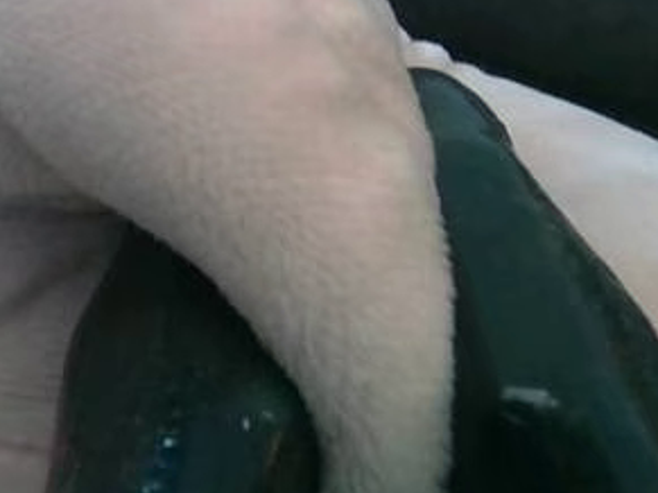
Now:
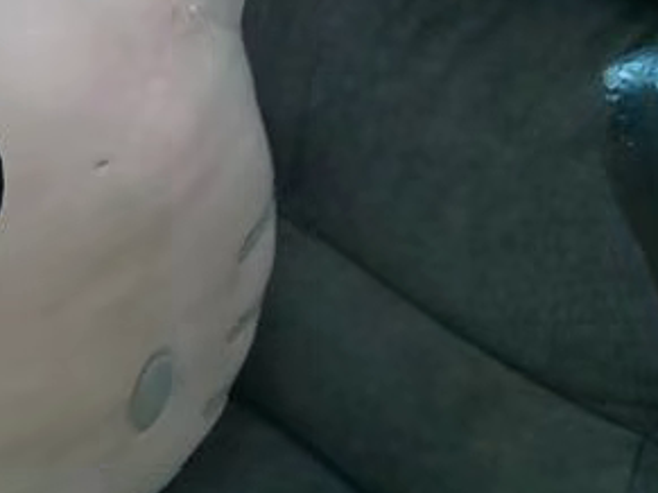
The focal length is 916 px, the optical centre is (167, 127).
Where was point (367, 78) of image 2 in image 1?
hidden
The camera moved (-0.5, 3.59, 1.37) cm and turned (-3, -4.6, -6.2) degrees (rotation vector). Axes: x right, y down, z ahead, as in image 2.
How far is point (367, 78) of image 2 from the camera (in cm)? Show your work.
Same point in image 1: hidden, so can't triangulate
Estimated depth ~ 49.2 cm
